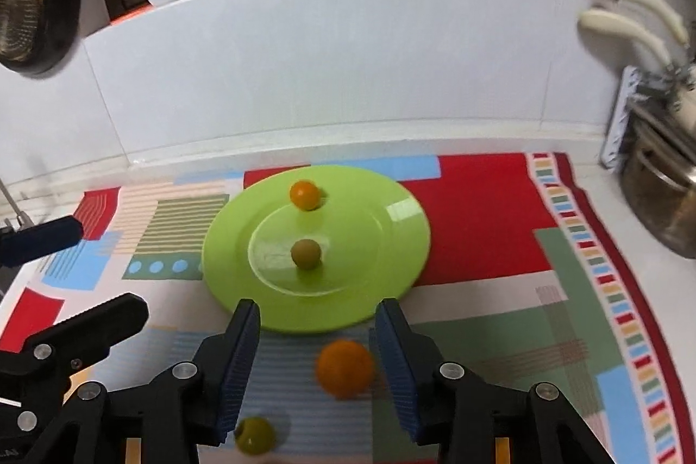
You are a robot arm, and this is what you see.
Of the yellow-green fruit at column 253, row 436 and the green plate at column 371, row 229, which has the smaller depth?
the yellow-green fruit
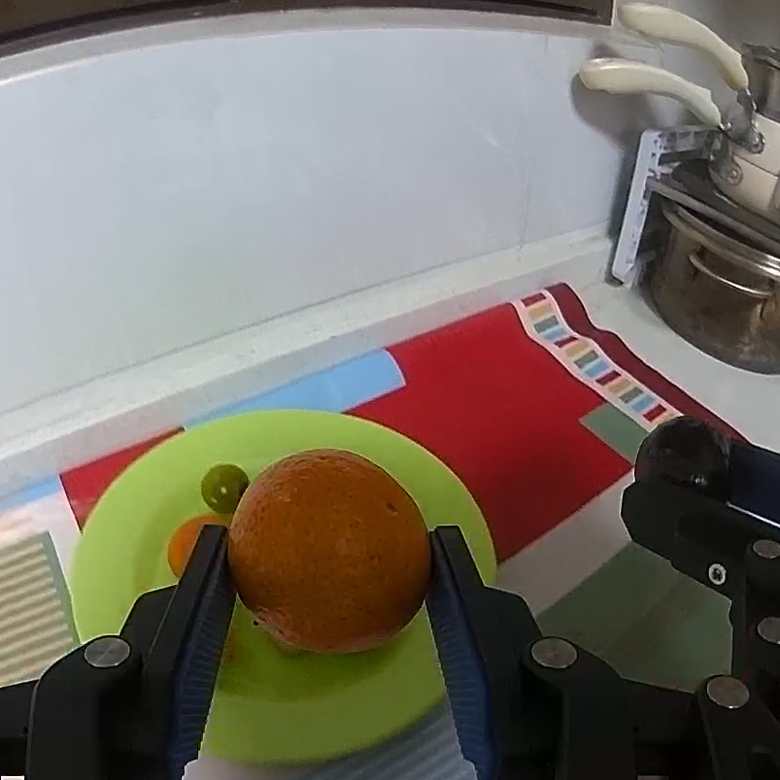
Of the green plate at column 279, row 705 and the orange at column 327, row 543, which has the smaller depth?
the orange
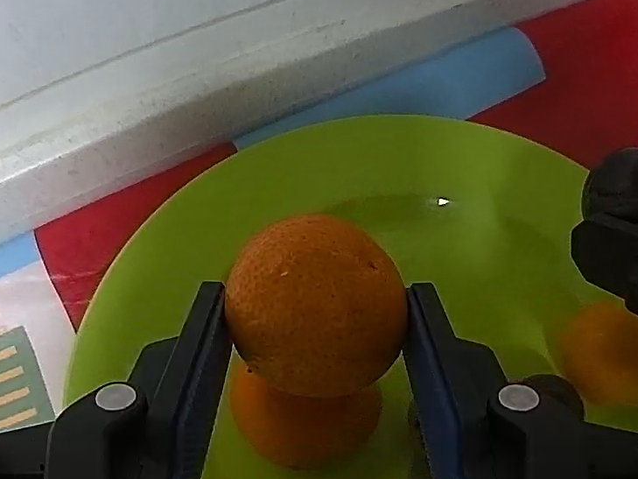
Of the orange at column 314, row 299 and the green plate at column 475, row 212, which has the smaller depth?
the orange
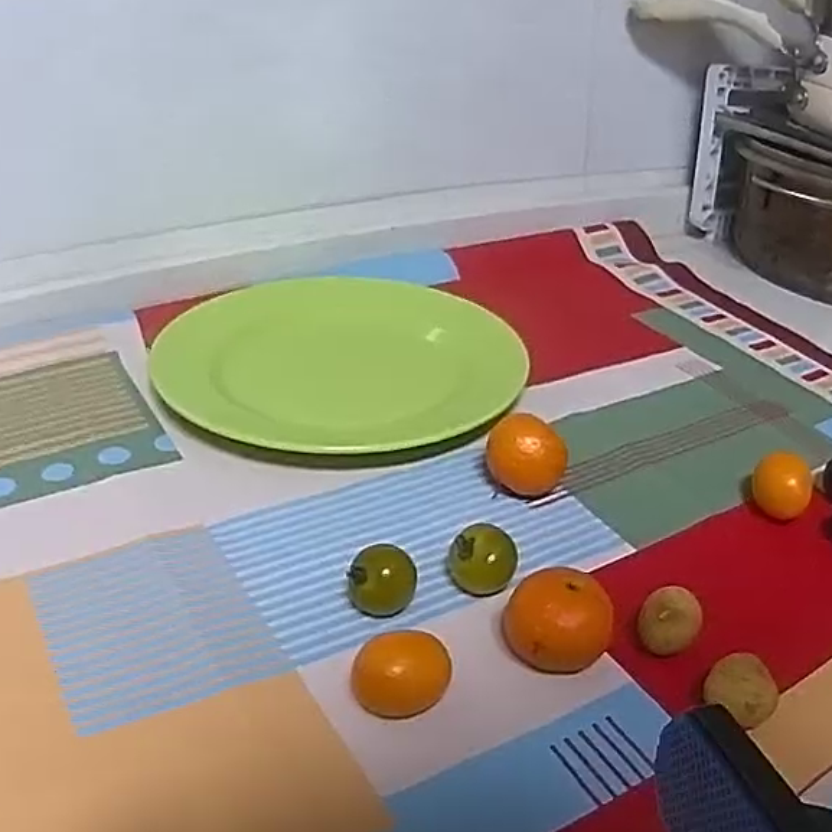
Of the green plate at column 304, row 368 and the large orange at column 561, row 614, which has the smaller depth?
the large orange
